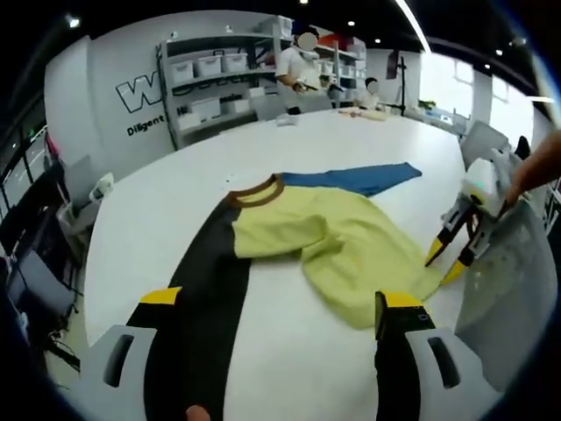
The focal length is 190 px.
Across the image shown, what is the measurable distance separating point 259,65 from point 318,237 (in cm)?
312.6

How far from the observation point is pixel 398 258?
247 mm

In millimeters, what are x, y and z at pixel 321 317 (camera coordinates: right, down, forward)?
(45, 132, 197)

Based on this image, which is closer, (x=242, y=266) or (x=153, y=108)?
(x=242, y=266)

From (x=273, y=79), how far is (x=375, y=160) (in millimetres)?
2888

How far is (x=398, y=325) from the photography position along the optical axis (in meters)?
0.06

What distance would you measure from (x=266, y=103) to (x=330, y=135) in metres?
1.71

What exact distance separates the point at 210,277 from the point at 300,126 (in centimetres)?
92.5

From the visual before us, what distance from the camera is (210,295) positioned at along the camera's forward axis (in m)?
0.23

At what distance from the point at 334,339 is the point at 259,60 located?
131.09 inches

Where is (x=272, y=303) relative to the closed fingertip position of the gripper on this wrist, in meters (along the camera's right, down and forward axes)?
(-0.013, 0.070, 0.094)

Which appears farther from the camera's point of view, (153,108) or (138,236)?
(153,108)

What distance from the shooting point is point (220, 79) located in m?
2.04

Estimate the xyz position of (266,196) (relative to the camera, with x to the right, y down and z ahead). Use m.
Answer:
(-0.039, -0.029, 0.401)

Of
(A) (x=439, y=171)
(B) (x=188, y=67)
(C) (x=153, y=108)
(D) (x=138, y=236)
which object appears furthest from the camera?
(C) (x=153, y=108)

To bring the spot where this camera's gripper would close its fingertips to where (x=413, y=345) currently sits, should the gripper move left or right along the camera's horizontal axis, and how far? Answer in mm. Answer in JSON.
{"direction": "right", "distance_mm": 56}

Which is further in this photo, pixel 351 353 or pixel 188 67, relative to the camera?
pixel 188 67

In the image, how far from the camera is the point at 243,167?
55.8 cm

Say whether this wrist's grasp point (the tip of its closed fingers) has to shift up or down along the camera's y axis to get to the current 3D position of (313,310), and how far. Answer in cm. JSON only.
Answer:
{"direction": "down", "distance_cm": 7.4}

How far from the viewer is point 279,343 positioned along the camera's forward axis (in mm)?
175

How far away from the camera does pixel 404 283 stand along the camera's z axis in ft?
0.69

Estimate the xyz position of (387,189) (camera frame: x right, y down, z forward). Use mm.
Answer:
(252, -50, 405)

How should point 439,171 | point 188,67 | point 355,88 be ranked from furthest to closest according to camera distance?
point 355,88
point 188,67
point 439,171

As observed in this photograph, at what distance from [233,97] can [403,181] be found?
280.9 cm

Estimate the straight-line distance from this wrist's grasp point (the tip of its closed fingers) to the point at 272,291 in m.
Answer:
0.12

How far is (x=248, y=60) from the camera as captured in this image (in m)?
2.19

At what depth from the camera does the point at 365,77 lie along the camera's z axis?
3.52 meters
